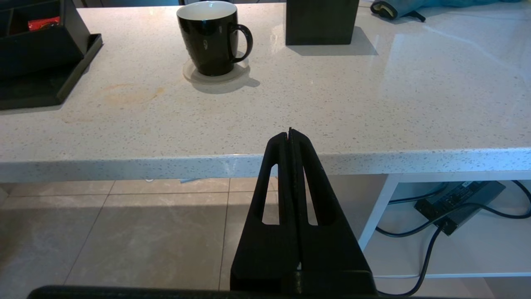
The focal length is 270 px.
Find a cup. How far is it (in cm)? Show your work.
Pixel: (209, 25)
Edges: (185, 46), (245, 26)
Apparent size = √((245 − 185)² + (46 − 26)²) = 63 px
True size ≈ 9.2 cm
Depth = focal length × true size / apparent size = 270 × 9.2 / 63 = 39.4 cm
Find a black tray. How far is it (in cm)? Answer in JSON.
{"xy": [41, 88], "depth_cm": 40.1}
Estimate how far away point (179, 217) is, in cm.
119.2
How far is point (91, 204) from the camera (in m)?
1.25
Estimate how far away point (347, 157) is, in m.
0.29
